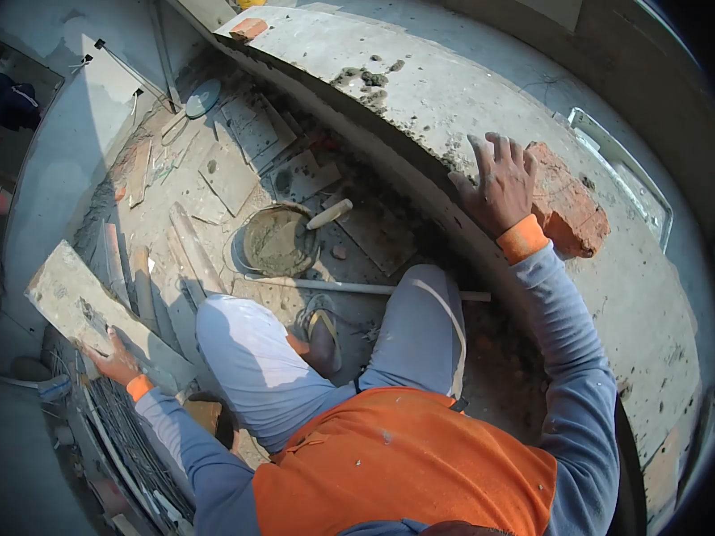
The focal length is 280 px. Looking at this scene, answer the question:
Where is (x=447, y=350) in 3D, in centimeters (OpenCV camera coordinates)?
(18.2, 16.3, 51.2)

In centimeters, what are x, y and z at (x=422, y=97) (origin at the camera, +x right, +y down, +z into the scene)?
(13.8, -33.9, 46.3)

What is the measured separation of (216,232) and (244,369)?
805 millimetres

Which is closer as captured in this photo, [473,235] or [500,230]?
[500,230]

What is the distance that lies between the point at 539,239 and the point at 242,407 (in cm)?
53.1

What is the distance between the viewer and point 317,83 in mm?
586

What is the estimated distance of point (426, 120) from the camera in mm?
454

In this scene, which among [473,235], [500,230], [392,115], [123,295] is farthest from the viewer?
[123,295]

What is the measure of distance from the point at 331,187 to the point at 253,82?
2.692ft

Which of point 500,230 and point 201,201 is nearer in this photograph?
point 500,230

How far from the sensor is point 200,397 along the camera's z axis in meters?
0.675

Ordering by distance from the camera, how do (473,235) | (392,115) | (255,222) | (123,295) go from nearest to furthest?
(392,115) < (473,235) < (255,222) < (123,295)

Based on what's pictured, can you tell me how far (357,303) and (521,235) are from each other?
60.1cm

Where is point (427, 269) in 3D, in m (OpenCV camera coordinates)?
(0.158, 0.004, 0.611)

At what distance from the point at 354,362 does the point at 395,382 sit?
34.8 centimetres

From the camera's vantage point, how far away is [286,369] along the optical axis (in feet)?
1.485

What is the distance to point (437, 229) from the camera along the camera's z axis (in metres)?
0.787

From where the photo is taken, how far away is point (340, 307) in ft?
2.812

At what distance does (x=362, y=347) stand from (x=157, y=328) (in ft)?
3.143

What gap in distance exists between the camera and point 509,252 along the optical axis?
317 mm

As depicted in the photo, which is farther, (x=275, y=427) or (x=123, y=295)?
(x=123, y=295)

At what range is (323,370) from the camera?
72.3cm

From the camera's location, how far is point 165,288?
0.969 m
